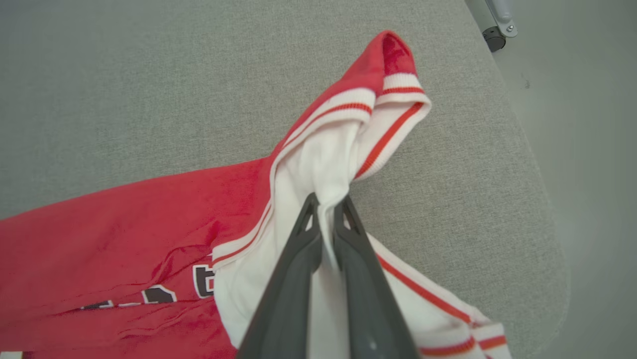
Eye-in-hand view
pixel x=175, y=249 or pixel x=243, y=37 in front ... Pixel x=175, y=249.
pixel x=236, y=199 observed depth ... 19.3 cm.
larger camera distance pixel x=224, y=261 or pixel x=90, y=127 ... Pixel x=90, y=127.
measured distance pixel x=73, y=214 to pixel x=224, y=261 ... 14.9 cm.
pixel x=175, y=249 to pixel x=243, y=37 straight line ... 20.7 cm.
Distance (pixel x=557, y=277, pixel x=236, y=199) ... 26.7 cm.
